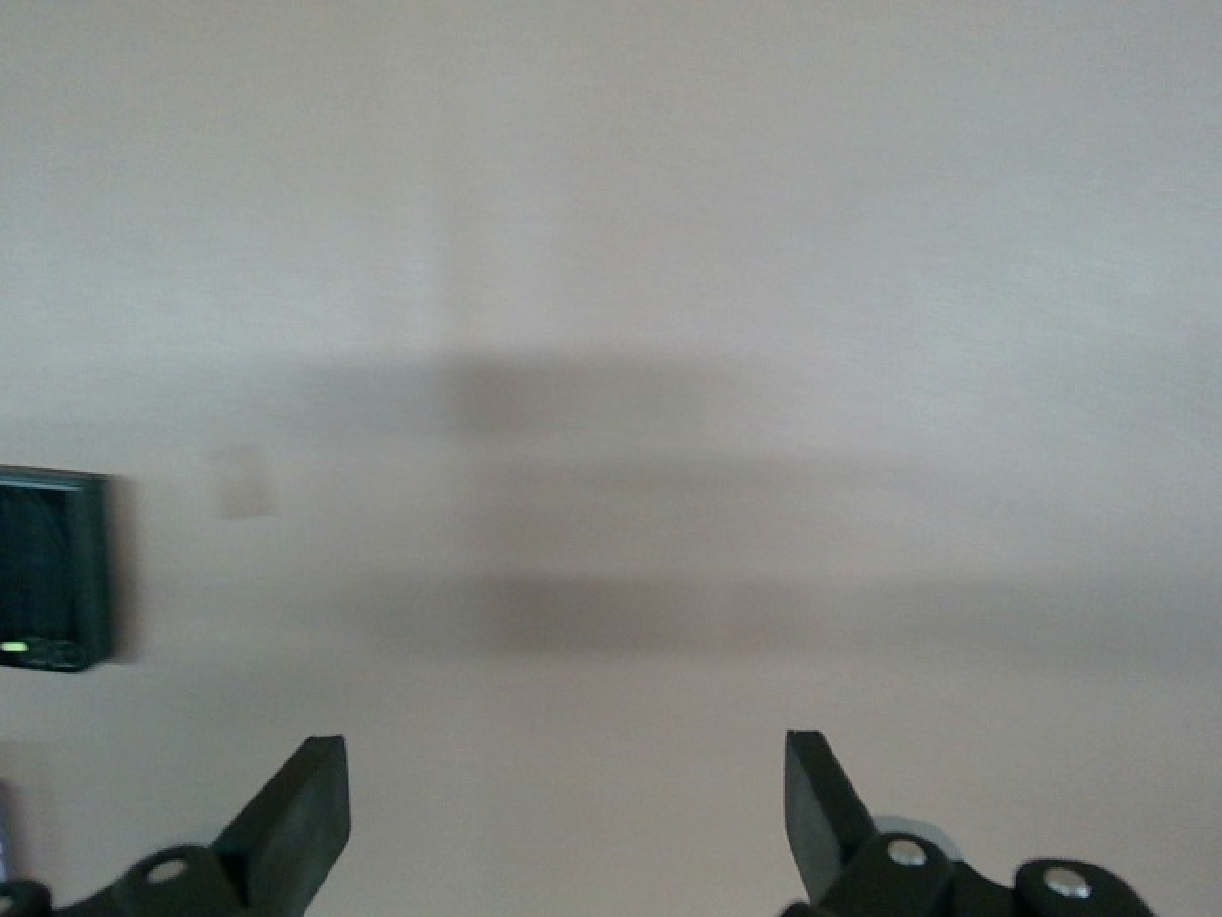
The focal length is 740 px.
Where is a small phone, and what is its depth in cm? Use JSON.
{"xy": [48, 572], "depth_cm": 30.4}
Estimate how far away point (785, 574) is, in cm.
28.0
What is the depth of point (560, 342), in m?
0.275
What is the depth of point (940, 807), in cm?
28.7
